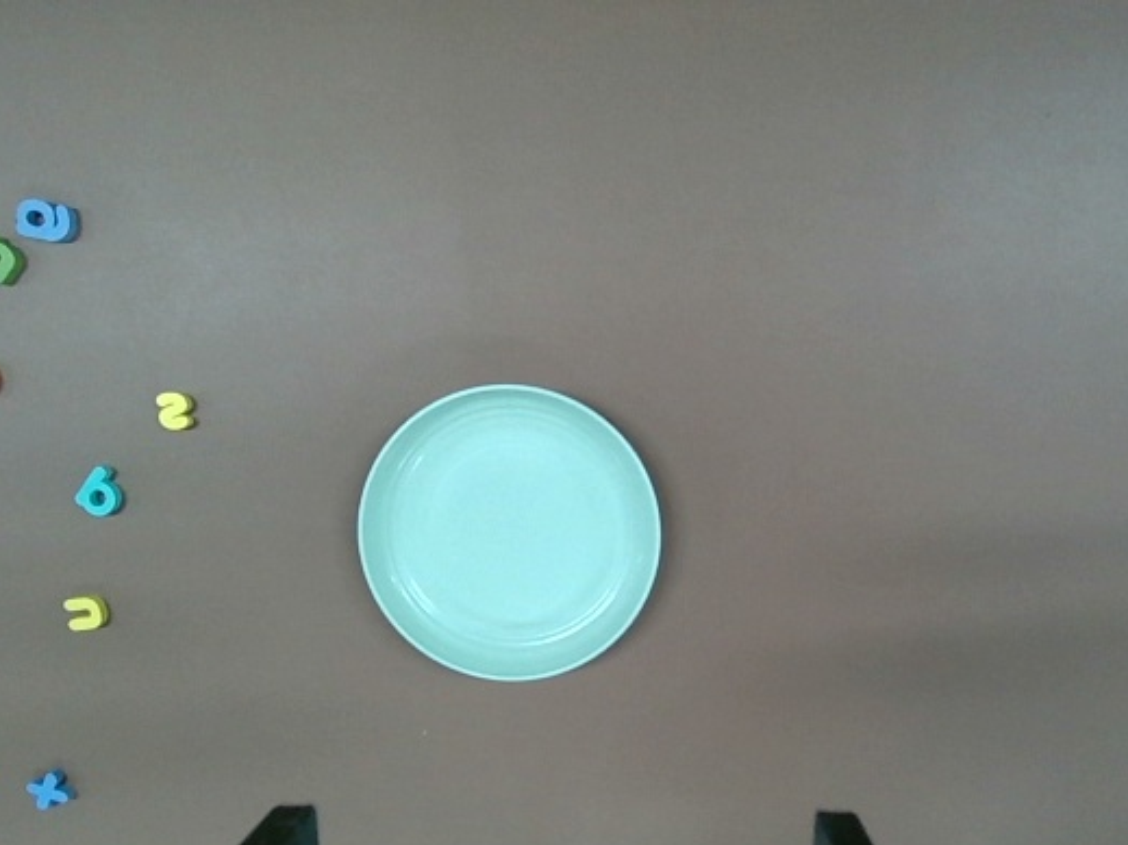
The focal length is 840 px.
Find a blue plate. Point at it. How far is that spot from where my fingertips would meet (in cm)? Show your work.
Where the fingertips would meet: at (573, 830), depth ≈ 16.4 cm
Blue plate: at (509, 526), depth ≈ 56.8 cm
Ahead = object depth - fingertip depth = 56.8 - 16.4 = 40.4 cm
Right of the fingertips ≈ -7.0 cm
Down from the fingertips ≈ -5.8 cm
Straight-line distance = √(ahead² + right² + down²) = √(40.4² + (-7.0)² + (-5.8)²) = 41.4 cm
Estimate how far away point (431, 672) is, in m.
0.596
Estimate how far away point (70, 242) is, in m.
0.541
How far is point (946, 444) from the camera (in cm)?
56.4
